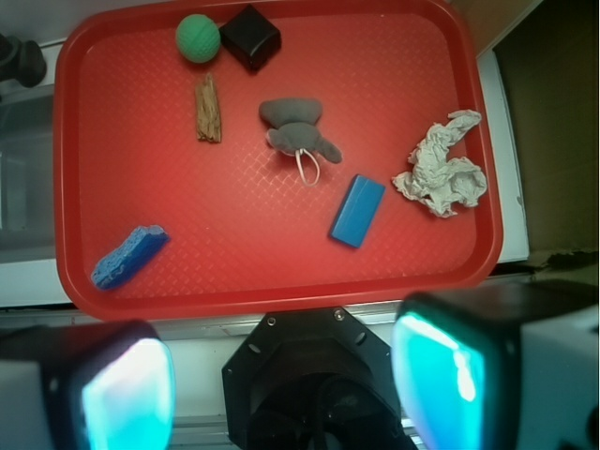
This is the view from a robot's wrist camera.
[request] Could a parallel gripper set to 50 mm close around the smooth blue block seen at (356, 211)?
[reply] Yes
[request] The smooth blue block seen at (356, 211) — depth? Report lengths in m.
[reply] Roughly 0.270 m from the viewpoint.
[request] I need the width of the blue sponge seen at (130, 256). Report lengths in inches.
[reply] Approximately 1.1 in.
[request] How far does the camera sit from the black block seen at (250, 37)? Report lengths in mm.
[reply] The camera is 267 mm from the black block seen at (250, 37).
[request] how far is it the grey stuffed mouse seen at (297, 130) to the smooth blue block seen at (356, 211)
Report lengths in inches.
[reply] It's about 3.4 in.
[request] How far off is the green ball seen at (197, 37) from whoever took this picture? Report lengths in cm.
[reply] Roughly 26.2 cm.
